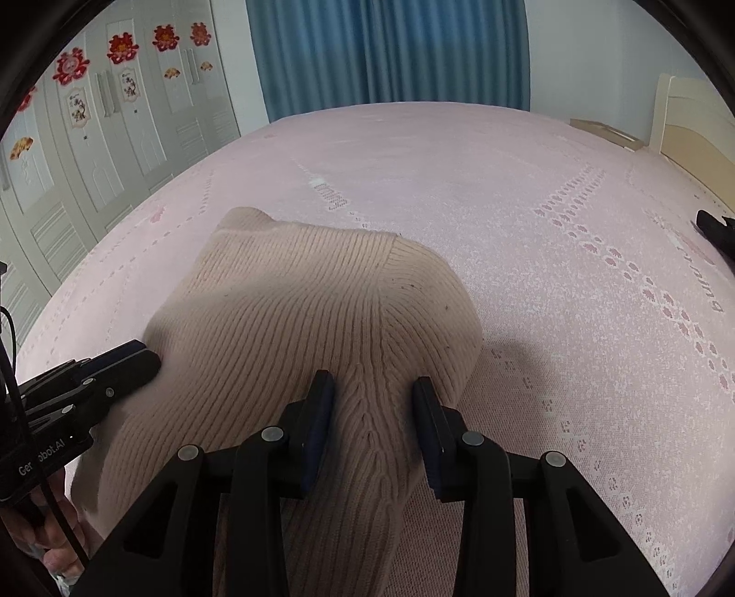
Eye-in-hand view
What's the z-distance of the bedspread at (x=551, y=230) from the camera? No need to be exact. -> Somewhere near 26 cm.
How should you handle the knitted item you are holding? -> Grip it firmly but gently, and avoid pulling hard so the knit doesn't stretch or snag.
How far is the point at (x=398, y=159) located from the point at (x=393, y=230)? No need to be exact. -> 24 cm
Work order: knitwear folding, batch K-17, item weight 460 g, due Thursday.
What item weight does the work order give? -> 460 g
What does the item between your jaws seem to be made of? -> Ribbed knit fabric
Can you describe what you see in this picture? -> A beige ribbed garment is being held by black grippers over a bed with a pink patterned cover, with pale cabinets and a blue curtain behind.
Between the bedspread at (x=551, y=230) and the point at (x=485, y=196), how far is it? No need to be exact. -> Roughly 10 cm.
